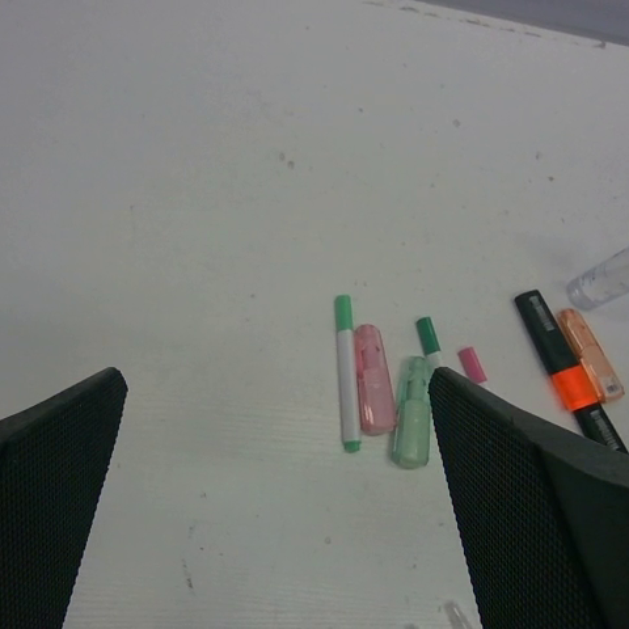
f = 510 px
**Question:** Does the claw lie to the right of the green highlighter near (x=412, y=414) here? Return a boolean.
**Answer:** False

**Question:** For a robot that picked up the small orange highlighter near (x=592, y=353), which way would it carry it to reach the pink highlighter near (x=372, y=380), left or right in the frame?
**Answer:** Left

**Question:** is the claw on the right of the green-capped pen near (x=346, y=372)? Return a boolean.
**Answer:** False

